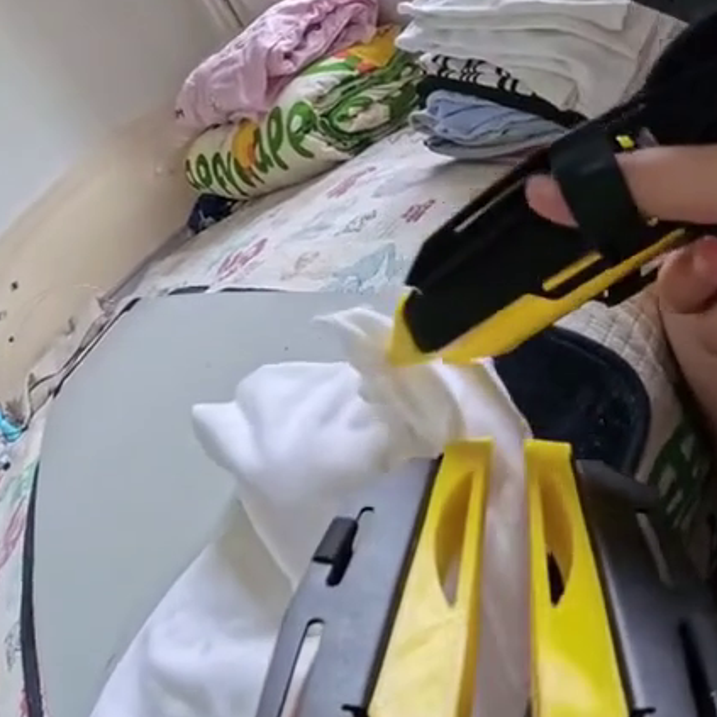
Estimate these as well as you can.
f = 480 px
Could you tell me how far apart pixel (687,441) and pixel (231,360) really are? about 64.7 cm
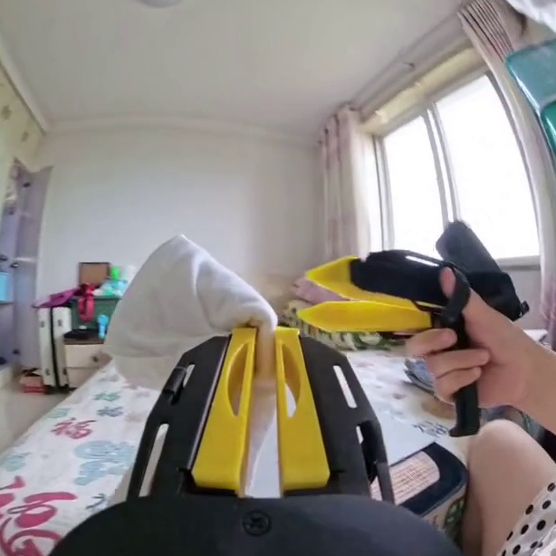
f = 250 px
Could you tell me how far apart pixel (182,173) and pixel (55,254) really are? about 240.3 cm
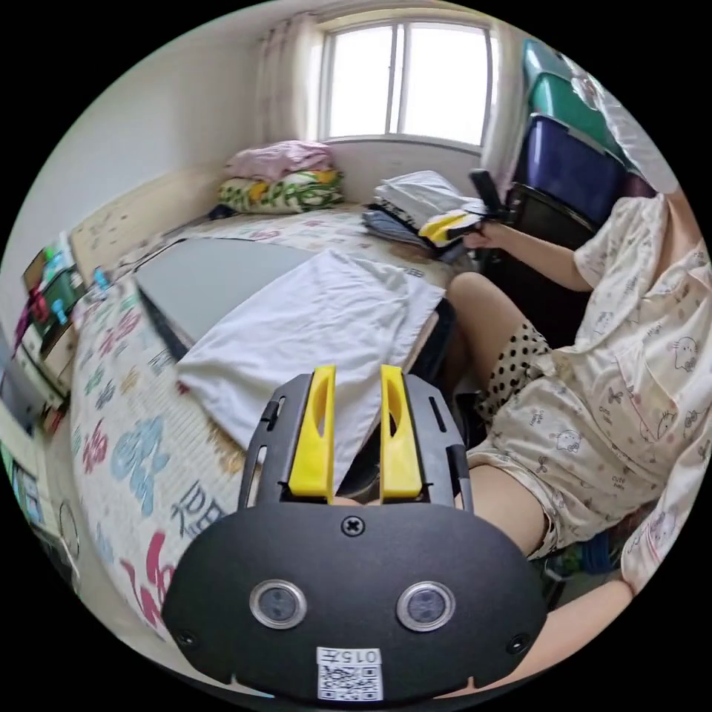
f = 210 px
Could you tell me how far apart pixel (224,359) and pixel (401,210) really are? about 123.1 cm
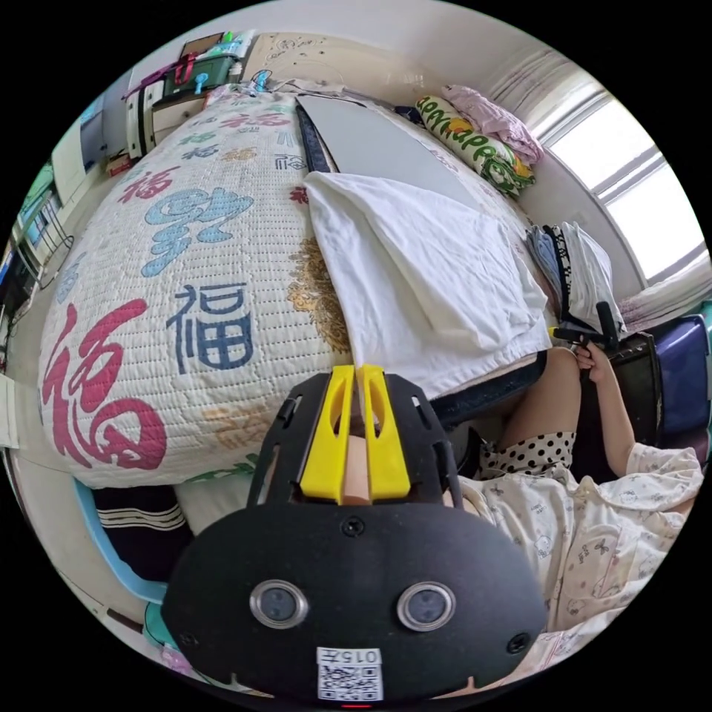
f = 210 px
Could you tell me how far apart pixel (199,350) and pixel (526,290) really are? about 93.6 cm
